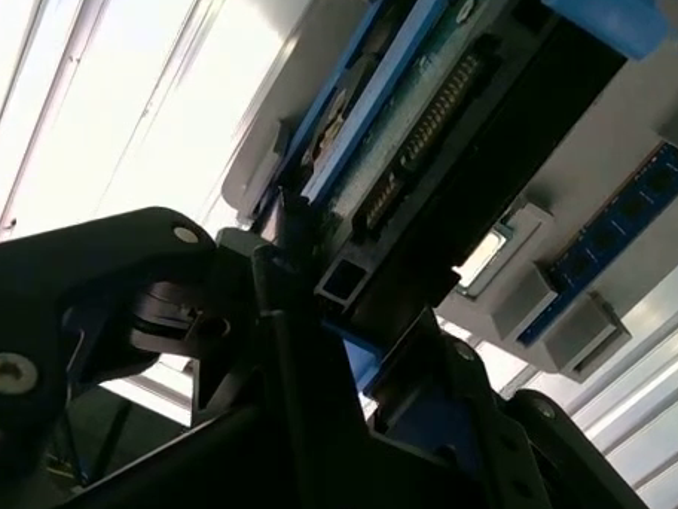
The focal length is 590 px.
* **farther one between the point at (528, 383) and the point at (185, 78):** The point at (528, 383)
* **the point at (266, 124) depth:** 25.9 cm
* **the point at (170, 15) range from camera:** 24.4 cm
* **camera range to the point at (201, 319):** 10.7 cm
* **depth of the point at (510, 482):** 8.6 cm
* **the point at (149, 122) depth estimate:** 26.5 cm
